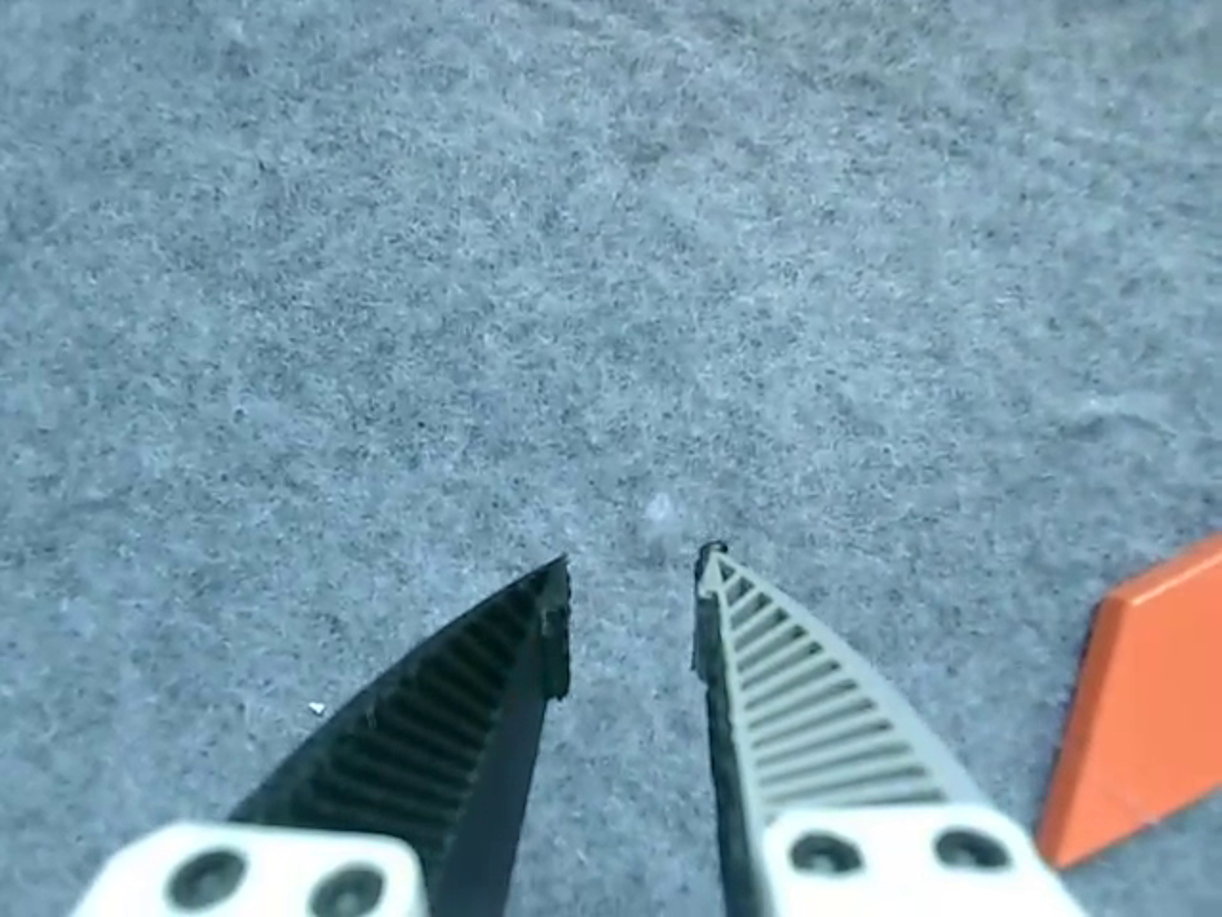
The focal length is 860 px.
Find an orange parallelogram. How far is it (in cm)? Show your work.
Pixel: (1142, 730)
Edges: (1121, 839), (1200, 544)
Apparent size = √((1200 - 1121)² + (839 - 544)²) = 305 px
True size ≈ 5.3 cm
Distance from the camera = focal length × true size / apparent size = 860 × 5.3 / 305 = 14.9 cm
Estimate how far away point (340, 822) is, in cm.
8.0
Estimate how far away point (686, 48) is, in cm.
16.9
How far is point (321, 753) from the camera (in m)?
0.087
